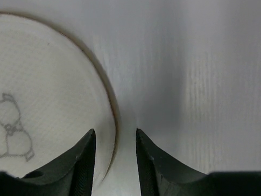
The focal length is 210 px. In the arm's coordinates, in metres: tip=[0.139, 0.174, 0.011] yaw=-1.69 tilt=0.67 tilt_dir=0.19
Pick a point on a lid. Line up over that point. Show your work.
Lid: at (17, 103)
Where the gripper would land: (116, 131)
Gap right in the image: about -0.080 m
Gap up in the image: about 0.018 m
Image right, in the arm's axes = (cos(yaw), sin(yaw)) = (cos(-1.69), sin(-1.69)) = (-0.119, -0.993)
Image up, in the arm's axes = (-sin(yaw), cos(yaw)) = (0.993, -0.119)
Move = gap right * image right + gap up * image up = -0.080 * (-0.119, -0.993) + 0.018 * (0.993, -0.119) = (0.027, 0.077) m
Goal = tip + move = (0.139, 0.174) + (0.027, 0.077) = (0.166, 0.251) m
Distance to move = sqrt(0.027^2 + 0.077^2) = 0.082 m
Lined up to begin with (within 0.02 m)? 0.082 >= 0.02, so no
